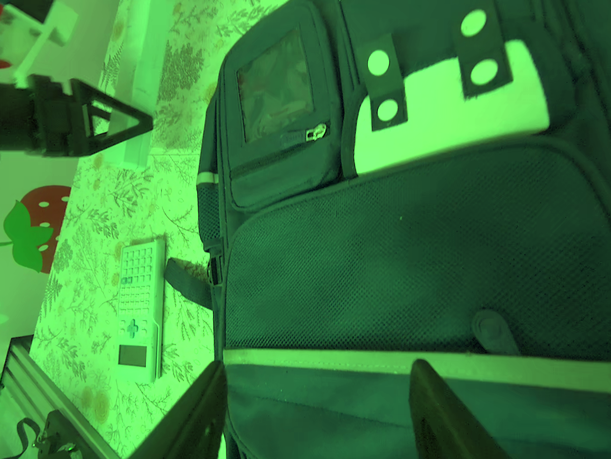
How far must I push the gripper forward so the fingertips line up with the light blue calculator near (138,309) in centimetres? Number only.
23.1
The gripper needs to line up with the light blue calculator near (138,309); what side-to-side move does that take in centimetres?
left: 22.7
